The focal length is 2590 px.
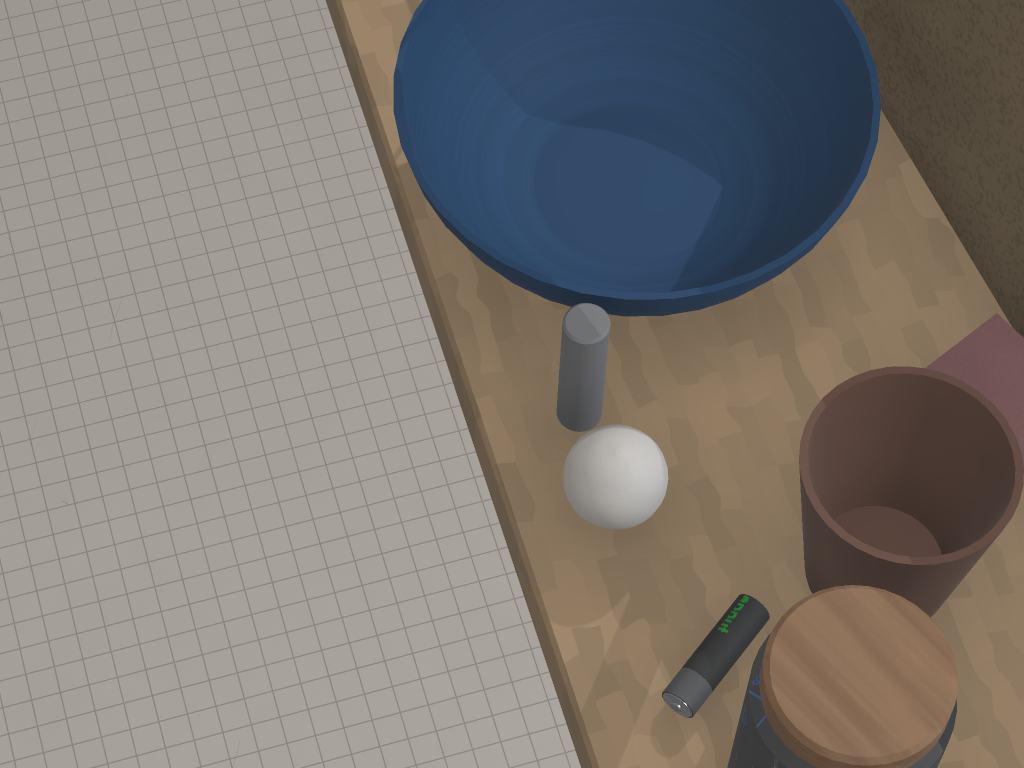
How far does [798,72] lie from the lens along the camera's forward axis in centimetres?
105.6

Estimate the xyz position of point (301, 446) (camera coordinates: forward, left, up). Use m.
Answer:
(1.804, 0.147, -0.044)

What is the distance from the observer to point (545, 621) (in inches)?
38.21

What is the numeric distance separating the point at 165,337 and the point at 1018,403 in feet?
3.218

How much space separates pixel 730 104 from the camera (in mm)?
1075

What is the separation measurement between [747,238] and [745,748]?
25.6 centimetres

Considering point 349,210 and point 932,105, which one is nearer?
point 932,105

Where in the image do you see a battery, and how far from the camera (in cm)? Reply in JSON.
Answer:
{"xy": [715, 656], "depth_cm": 94.8}

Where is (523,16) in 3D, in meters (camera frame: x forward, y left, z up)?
(1.069, -0.005, 0.152)

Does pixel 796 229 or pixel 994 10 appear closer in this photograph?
pixel 994 10

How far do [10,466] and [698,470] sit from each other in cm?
89.5

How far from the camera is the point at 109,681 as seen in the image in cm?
171.4

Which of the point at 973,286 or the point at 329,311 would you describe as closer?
the point at 973,286

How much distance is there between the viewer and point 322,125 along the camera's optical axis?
1.939 meters

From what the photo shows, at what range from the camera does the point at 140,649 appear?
1.726 metres

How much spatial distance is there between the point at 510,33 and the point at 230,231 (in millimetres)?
848

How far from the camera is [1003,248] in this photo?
40.08 inches

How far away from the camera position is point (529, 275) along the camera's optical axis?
964mm

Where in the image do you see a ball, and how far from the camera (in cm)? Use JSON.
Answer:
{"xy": [615, 477], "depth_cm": 95.7}
